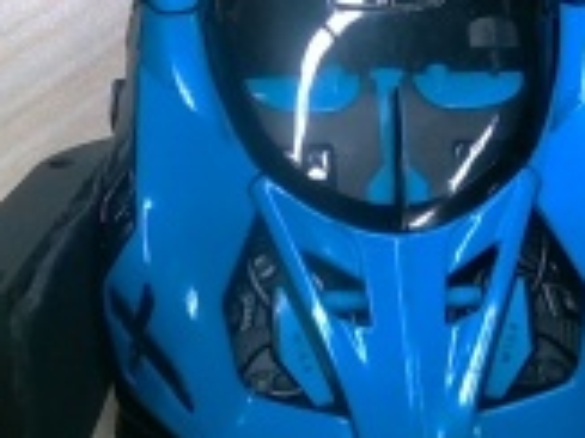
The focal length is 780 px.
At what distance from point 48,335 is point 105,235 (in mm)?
12

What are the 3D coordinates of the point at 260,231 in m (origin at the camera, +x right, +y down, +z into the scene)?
(-0.003, 0.001, 0.076)

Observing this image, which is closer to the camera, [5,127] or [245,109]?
[245,109]

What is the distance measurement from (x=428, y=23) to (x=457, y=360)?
3.4cm

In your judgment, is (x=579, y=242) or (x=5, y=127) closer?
(x=579, y=242)

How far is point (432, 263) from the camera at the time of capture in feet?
0.24

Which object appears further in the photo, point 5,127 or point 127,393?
point 5,127

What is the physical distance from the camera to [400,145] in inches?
3.05

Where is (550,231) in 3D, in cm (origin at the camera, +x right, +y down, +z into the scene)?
(2.5, 0.1, 7.5)

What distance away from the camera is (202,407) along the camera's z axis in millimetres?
72

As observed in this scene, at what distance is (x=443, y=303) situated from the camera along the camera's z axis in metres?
0.07

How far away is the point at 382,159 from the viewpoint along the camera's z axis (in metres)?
0.08

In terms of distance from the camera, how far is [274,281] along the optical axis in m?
0.07

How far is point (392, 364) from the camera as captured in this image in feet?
0.23

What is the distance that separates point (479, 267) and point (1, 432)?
44mm

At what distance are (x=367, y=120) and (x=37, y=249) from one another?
34mm

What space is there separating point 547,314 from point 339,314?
0.02m

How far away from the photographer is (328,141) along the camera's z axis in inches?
3.09

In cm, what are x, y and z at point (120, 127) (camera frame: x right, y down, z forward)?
(-1.8, -1.0, 8.2)

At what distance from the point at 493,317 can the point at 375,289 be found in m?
0.01

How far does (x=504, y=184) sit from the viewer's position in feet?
0.25
